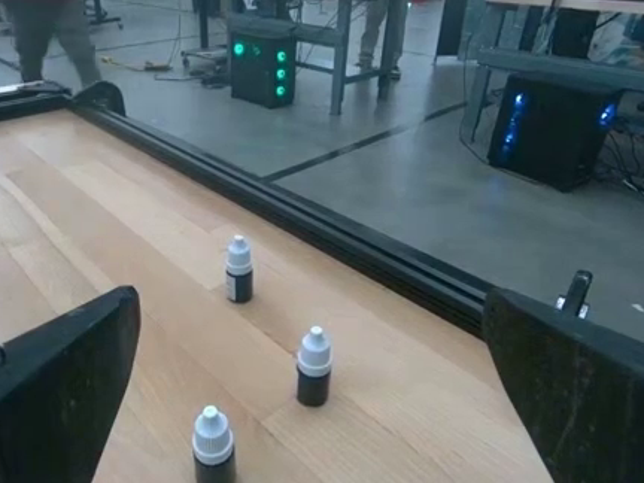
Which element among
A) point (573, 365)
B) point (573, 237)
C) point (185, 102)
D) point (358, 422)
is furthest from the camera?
point (185, 102)

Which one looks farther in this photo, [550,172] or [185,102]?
[185,102]

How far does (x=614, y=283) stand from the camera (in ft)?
5.03

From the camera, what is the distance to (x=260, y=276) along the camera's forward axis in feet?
1.16

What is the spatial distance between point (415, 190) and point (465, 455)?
179.9 centimetres

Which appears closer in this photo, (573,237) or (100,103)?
(100,103)

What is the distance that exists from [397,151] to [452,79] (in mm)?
1307

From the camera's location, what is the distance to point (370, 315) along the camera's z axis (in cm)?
32.5

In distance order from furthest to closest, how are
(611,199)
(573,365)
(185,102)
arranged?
(185,102), (611,199), (573,365)

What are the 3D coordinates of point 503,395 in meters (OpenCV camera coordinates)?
(0.097, 0.084, 0.275)

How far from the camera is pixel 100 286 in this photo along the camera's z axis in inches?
12.95

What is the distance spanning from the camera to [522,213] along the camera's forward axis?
186.9cm

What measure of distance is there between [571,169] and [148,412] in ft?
6.86

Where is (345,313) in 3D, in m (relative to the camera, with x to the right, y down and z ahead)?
(0.014, 0.048, 0.323)

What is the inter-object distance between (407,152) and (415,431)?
213.5cm

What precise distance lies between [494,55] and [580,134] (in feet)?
1.59

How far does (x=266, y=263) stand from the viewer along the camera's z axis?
0.37 m

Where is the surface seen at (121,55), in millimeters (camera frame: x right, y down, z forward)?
(-1513, -1403, 3468)

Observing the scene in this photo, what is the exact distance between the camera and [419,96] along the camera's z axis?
3018mm

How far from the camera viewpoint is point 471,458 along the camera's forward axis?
0.24 m

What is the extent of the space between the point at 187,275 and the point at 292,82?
2.60 meters

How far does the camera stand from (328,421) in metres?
0.25

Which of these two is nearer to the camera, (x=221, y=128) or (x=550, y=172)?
(x=550, y=172)
